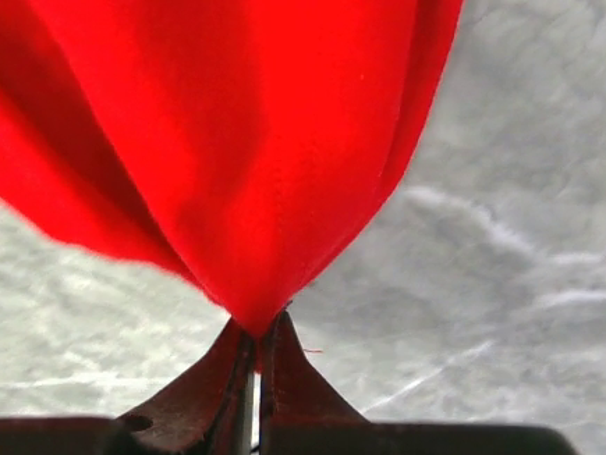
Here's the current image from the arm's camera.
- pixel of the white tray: White tray not found
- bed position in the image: Not in this picture
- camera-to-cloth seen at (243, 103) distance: 4 inches
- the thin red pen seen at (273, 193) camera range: Thin red pen not visible
